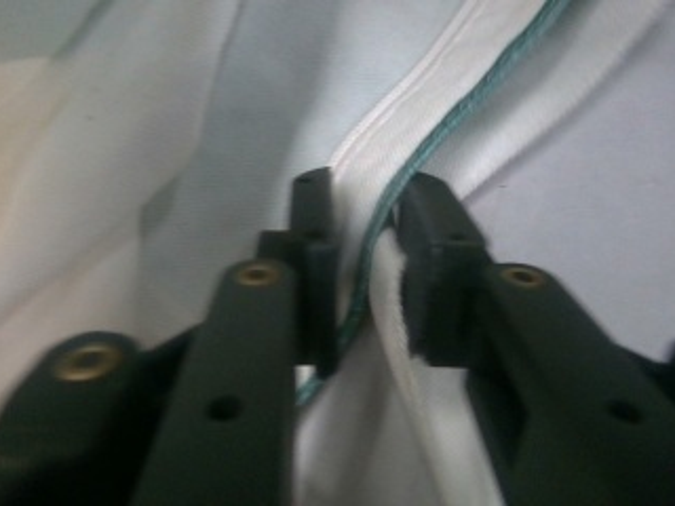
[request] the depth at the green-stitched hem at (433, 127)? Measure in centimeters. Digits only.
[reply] 10.5
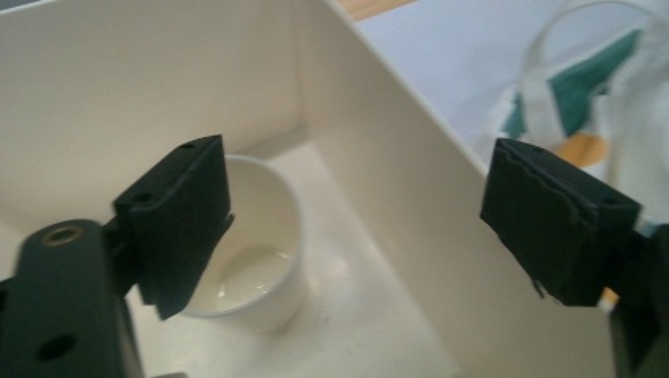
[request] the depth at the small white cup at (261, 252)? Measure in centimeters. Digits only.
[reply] 23.9
